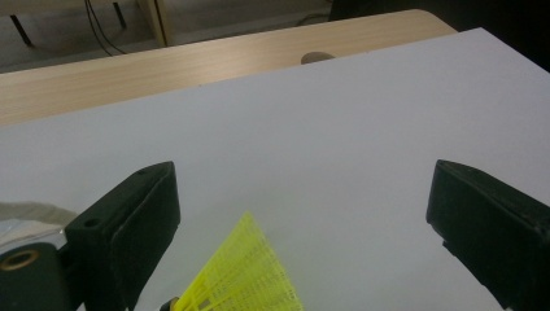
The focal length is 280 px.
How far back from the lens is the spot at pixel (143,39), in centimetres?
Its depth is about 128.6 cm.

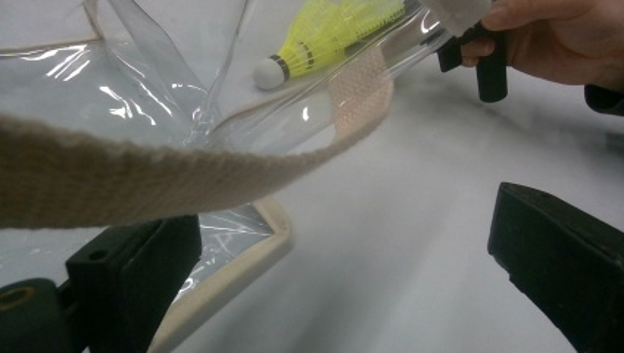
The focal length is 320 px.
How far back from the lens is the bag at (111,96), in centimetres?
Its depth is about 22.2 cm.

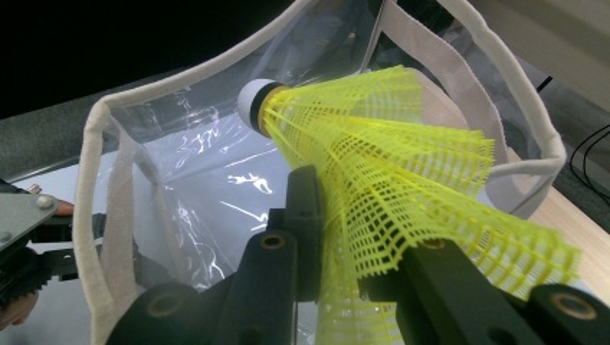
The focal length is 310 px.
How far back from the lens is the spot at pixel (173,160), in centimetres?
Its depth is about 36.0 cm.

